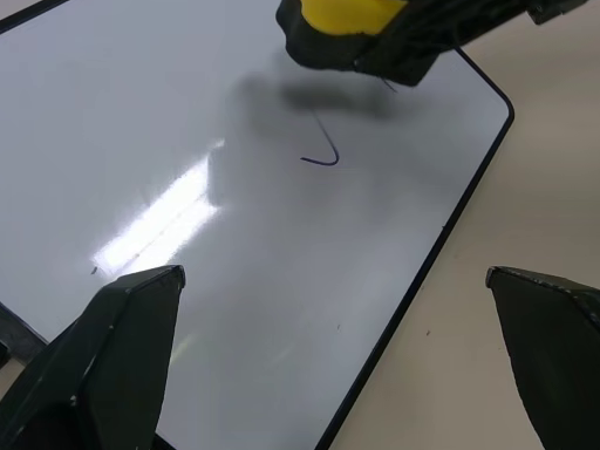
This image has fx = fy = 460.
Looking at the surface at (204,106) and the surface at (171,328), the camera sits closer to the surface at (171,328).
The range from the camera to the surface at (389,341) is 20.4 cm.
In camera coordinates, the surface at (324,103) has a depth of 23.0 cm.
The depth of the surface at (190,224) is 18.0 cm.
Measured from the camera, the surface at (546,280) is 8.5 cm away.
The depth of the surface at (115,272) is 16.2 cm.
